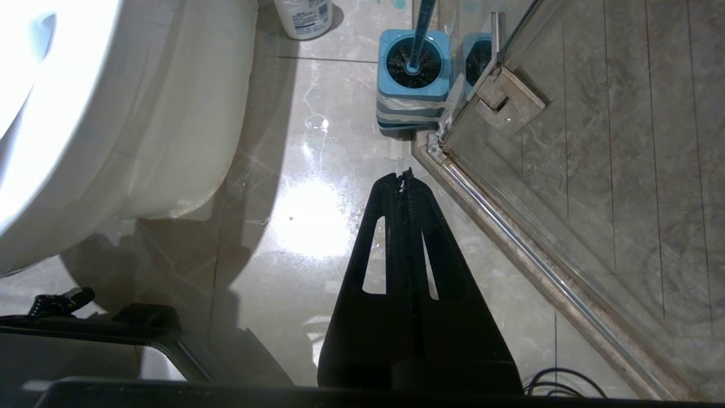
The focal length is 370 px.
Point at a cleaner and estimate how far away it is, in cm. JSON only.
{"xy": [302, 17], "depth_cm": 60.1}
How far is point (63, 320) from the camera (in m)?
0.418
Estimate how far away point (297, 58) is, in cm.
66.1
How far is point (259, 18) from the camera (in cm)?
66.9
